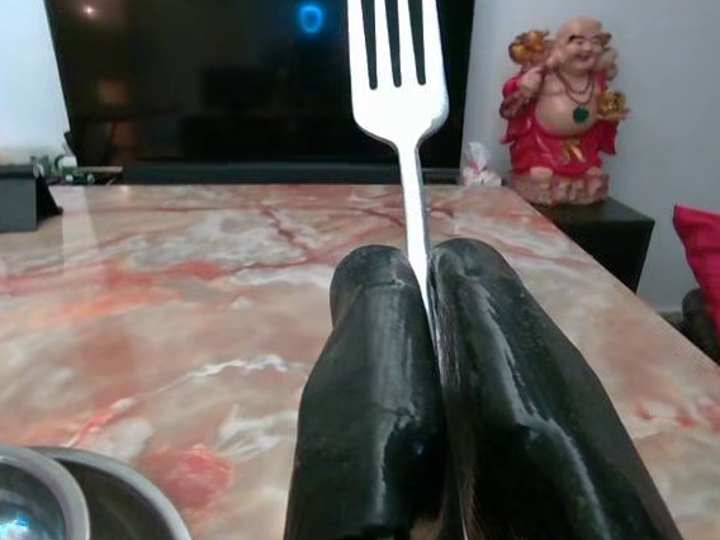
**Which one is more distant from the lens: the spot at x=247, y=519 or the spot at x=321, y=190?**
the spot at x=321, y=190

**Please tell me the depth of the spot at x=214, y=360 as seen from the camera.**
349 mm

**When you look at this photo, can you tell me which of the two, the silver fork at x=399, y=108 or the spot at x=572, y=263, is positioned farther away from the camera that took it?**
the spot at x=572, y=263

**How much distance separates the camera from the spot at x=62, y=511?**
175 mm

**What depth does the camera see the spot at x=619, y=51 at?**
1391 mm

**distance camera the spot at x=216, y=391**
316 mm

